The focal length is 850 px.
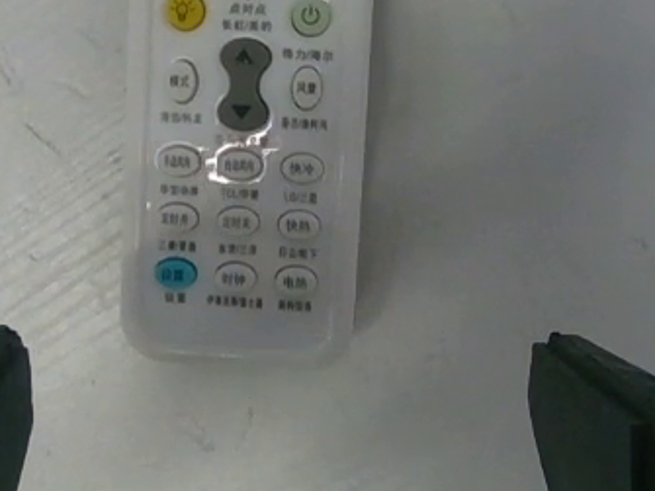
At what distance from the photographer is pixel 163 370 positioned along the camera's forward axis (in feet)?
0.659

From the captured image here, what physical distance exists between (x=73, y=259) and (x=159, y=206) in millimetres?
37

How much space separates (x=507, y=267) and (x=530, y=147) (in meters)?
0.027

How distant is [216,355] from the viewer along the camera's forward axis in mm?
179

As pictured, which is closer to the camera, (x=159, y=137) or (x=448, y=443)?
(x=159, y=137)

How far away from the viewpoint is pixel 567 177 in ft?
0.633

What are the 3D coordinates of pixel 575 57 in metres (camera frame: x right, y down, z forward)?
(0.055, -0.042, 0.190)

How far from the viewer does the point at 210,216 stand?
0.174 metres

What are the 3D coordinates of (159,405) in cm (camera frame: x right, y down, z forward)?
(-4.0, 3.8, 20.2)

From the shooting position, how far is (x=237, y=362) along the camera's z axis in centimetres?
20.0

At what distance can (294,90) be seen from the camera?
168 millimetres

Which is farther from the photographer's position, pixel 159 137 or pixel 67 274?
pixel 67 274

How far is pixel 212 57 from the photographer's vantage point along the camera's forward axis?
0.170 meters

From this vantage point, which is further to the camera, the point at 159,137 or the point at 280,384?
the point at 280,384

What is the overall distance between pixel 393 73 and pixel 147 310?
0.075 meters

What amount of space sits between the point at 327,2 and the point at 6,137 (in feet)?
0.271

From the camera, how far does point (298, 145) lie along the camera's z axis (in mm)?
172

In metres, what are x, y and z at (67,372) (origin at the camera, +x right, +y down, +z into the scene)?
(-0.063, 0.030, 0.202)

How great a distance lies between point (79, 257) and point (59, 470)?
0.174 ft

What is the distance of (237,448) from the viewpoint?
0.203 m
